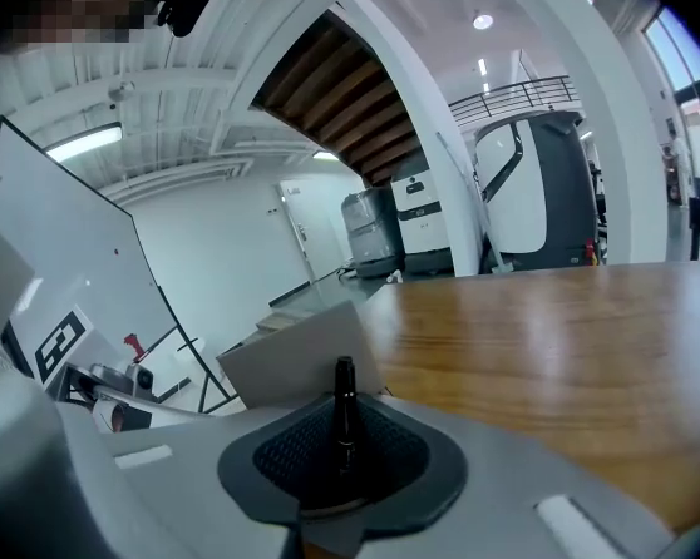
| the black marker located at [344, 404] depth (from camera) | 0.09 m |
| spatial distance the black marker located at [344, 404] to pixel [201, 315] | 2.96 m |
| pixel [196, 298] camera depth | 2.17 m |
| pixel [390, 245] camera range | 2.16 m |
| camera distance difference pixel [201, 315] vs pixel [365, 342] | 2.08 m |
